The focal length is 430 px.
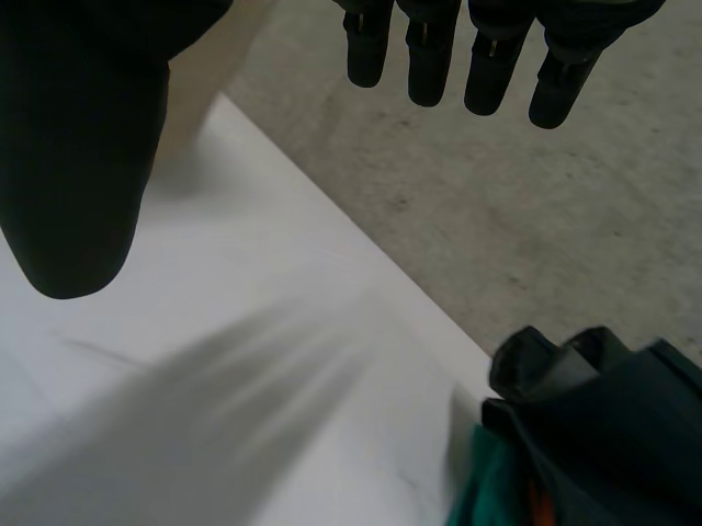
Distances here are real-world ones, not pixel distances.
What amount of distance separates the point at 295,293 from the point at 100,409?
209 mm

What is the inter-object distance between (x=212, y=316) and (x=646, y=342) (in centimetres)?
57.9

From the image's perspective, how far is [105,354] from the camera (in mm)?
217

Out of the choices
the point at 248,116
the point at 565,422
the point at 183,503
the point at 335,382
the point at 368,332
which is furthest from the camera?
the point at 248,116

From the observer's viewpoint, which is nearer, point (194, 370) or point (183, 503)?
point (183, 503)

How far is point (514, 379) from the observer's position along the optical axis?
318 millimetres

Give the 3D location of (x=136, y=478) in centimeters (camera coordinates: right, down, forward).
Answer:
(-9.1, 9.4, 18.4)

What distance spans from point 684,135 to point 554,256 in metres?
0.21

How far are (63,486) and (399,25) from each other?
66.2 centimetres

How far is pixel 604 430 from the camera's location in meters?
0.23

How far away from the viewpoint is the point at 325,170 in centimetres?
70.7

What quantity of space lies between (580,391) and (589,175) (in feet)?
1.43

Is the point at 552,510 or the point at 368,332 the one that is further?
the point at 368,332

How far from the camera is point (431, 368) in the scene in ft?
1.54

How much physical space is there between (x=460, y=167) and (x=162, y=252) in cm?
45.9

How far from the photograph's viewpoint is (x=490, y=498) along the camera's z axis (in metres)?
0.27

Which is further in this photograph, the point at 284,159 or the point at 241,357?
the point at 284,159

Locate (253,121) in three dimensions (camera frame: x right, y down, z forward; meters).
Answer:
(-0.159, -0.237, 0.737)

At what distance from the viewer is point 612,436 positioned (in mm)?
225

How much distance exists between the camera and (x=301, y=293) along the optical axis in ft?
1.31

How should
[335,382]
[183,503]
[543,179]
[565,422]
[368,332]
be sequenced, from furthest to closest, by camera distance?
[543,179] > [368,332] > [335,382] > [565,422] > [183,503]

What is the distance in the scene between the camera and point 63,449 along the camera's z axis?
174 mm

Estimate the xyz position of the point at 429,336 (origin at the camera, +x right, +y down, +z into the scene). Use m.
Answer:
(0.103, 0.097, 0.543)
